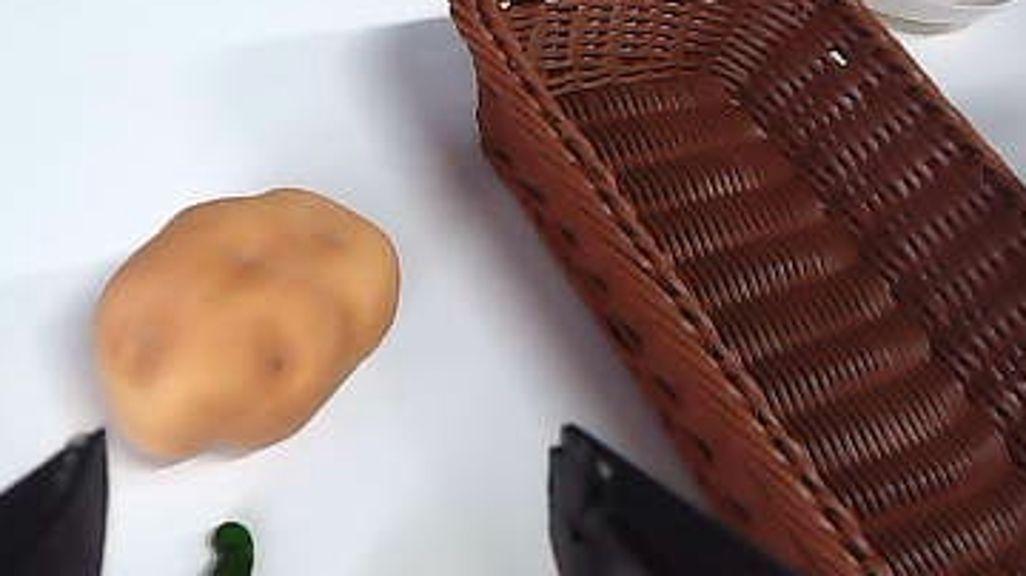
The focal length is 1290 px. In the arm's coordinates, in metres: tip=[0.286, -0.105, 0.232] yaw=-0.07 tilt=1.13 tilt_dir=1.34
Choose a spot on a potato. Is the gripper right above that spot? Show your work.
Potato: pixel (249, 323)
Where the gripper would land: below the image
Error right in the image ≈ 0.026 m
Error up in the image ≈ 0.134 m
Image right, in the arm's axes = (cos(yaw), sin(yaw)) = (cos(-0.07), sin(-0.07)) = (0.998, -0.070)
Image up, in the arm's axes = (-sin(yaw), cos(yaw)) = (0.070, 0.998)
Move = error right · image right + error up · image up = 0.026 · (0.998, -0.070) + 0.134 · (0.070, 0.998) = (0.035, 0.132) m
New position = tip + move = (0.286, -0.105) + (0.035, 0.132) = (0.321, 0.027) m
Length of the move = √(0.035² + 0.132²) = 0.137 m
Lined up (within 0.02 m)? 0.137 ≥ 0.02, so no
